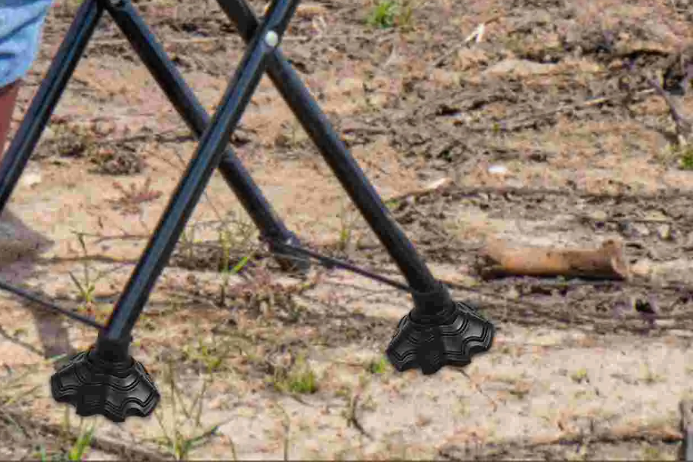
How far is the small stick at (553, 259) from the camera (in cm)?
638.7
